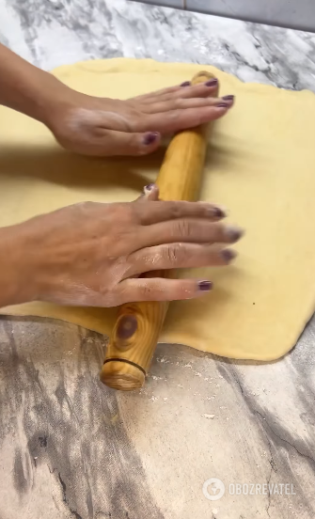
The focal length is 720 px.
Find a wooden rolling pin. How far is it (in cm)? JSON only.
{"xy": [151, 314], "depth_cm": 64.4}
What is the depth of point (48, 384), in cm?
68.6
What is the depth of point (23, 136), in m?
0.856
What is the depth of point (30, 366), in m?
0.696
